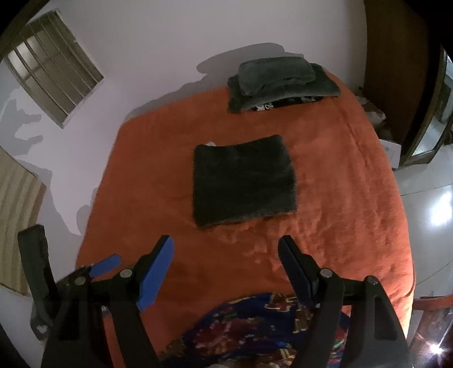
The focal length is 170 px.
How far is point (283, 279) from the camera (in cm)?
37.2
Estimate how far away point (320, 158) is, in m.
0.498
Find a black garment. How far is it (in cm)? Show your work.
Pixel: (243, 182)
Opposite edges: (193, 186), (294, 173)
Span in the image = sqrt((294 - 193)^2 + (186 - 173)^2) = 102 px
True span: about 31.8 cm
Depth = focal length * true span / span in the image = 170 * 31.8 / 102 = 53.0 cm
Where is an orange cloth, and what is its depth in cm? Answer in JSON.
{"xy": [348, 221], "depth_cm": 37.7}
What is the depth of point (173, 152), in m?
0.727
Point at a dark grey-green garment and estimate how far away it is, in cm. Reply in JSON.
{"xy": [323, 86], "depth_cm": 56.1}
